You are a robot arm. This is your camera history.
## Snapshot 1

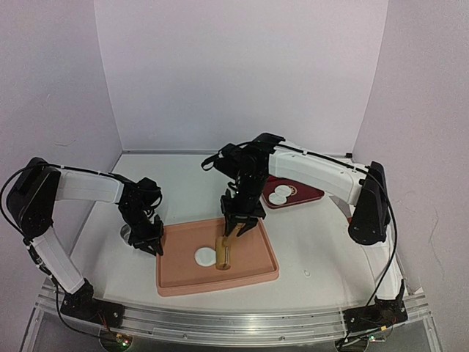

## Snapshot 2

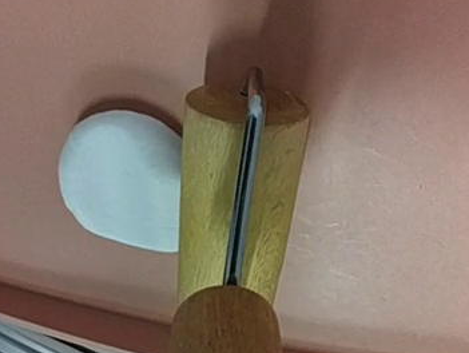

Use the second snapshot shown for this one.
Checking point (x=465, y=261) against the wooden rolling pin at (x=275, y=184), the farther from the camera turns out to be point (x=465, y=261).
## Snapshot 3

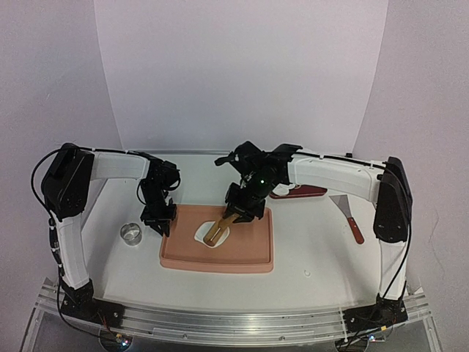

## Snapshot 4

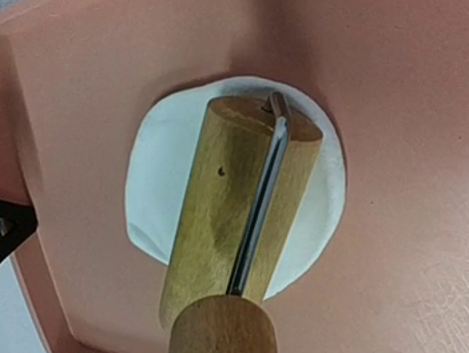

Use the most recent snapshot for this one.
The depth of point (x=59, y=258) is 282 mm.
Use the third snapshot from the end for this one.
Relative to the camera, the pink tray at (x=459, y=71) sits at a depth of 140 mm.
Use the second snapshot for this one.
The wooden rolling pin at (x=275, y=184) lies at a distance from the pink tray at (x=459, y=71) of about 73 mm.
